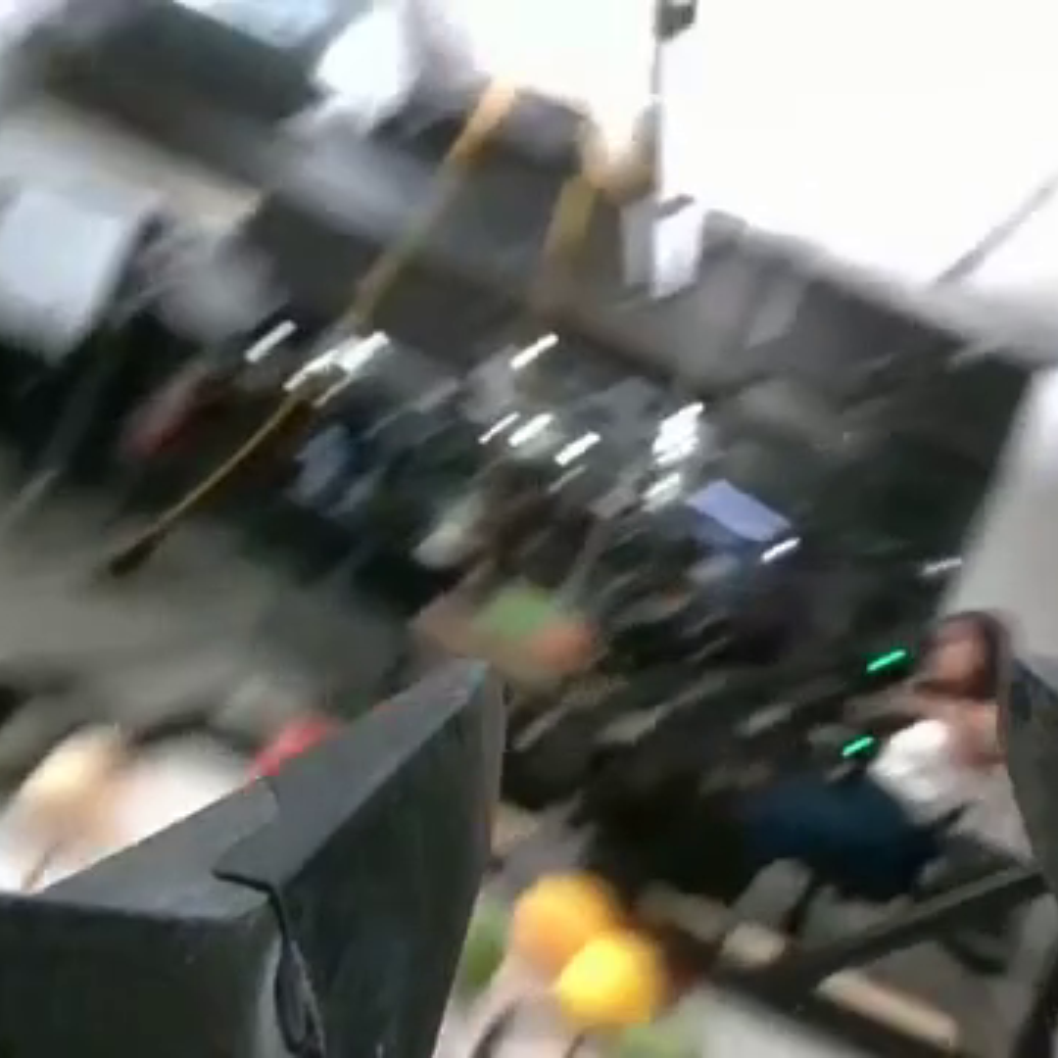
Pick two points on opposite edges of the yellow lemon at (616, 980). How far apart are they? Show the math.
Actual size ~ 7.2 cm
Endpoints: (553, 984), (664, 977)
Size in pixels = sqrt((664 - 553)**2 + (984 - 977)**2) = 111 px
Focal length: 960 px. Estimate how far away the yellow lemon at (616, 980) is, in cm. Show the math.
Distance from the camera = focal length * actual size / size in pixels = 960 * 7.2 / 111 = 62.3 cm
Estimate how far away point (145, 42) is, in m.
4.429
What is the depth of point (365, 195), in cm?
451.4
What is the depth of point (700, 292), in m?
4.502
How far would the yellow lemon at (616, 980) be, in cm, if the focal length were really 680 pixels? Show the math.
Distance from the camera = focal length * actual size / size in pixels = 680 * 7.2 / 111 = 44.1 cm
